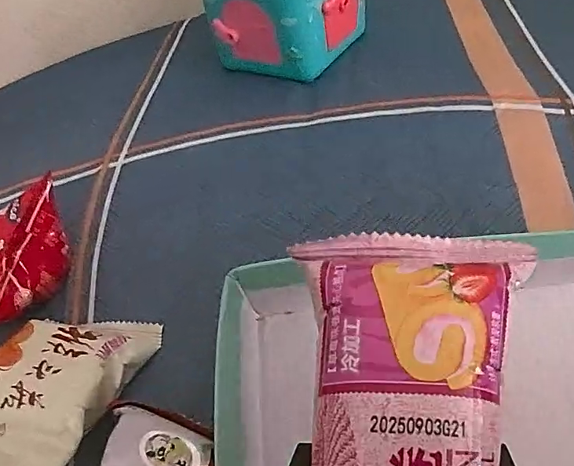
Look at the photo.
> From the camera, how far is the spot at pixel [44, 212], in meters? Tell me briefly.
Looks like 0.191 metres.
> What distance is the spot at pixel [254, 25] from the camera at, in meters? Answer in a sentence.
It's about 0.248 metres away.
> Does the spot at pixel [131, 433] fall at a range of less than 0.18 metres from the camera?
yes
> How far off is the spot at pixel [173, 300] from the spot at pixel [254, 25], in meters? Tell me briefly.
About 0.151 metres.
> Next, the distance between the spot at pixel [72, 123] and the spot at pixel [44, 212]. In meters, please. Tell me briefly.
About 0.129 metres, straight-line.
> From the camera, how far is the spot at pixel [173, 300], in meters? Answer in a sentence.
It's roughly 0.194 metres from the lens.
